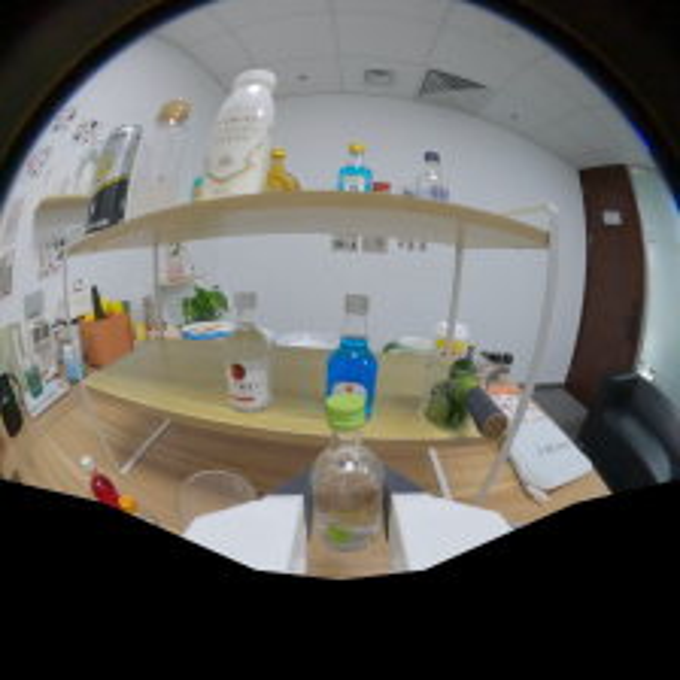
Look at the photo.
Is point <374, 223> more remote from the camera than point <423, 456>? (Y/N)
N
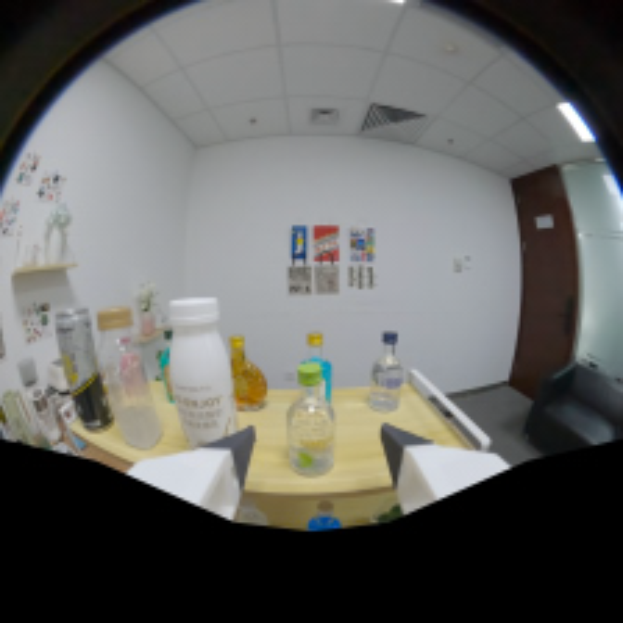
Is point <204, 165> more remote from the camera than point <126, 229>? (Y/N)
Y
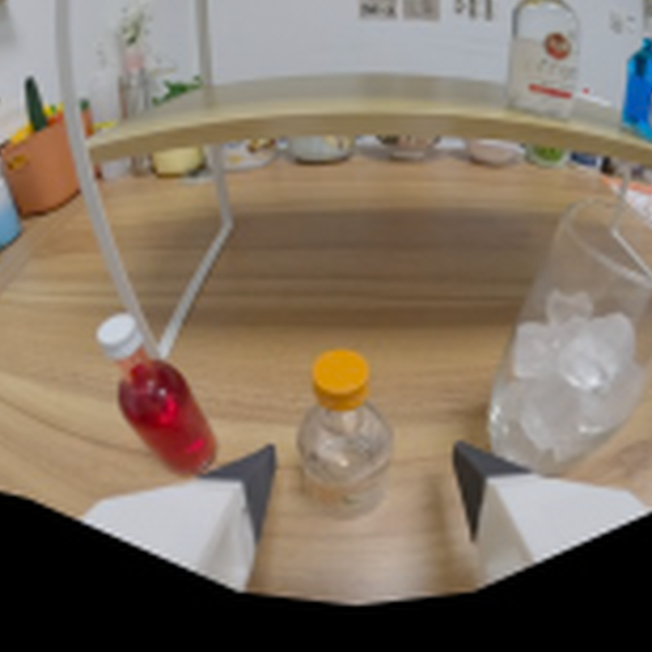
Is point <476, 213> more remote from the camera than point <442, 510>? (Y/N)
Y
